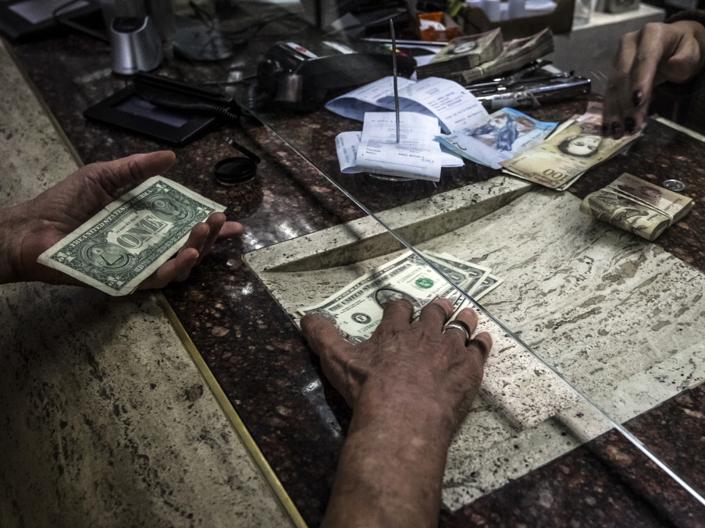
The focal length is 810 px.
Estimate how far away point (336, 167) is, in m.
0.790
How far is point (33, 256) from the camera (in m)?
0.694
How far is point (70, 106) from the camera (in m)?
1.010
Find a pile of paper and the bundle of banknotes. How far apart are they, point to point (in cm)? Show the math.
Pile of paper: pixel (413, 125), depth ≈ 76.7 cm
Bundle of banknotes: pixel (402, 285), depth ≈ 72.4 cm
Offset across the image ≈ 15.2 cm
Depth offset = 76.7 − 72.4 = 4.3 cm
Distance = √(offset across the image² + depth offset²) = √(15.2² + 4.3²) = 15.8 cm
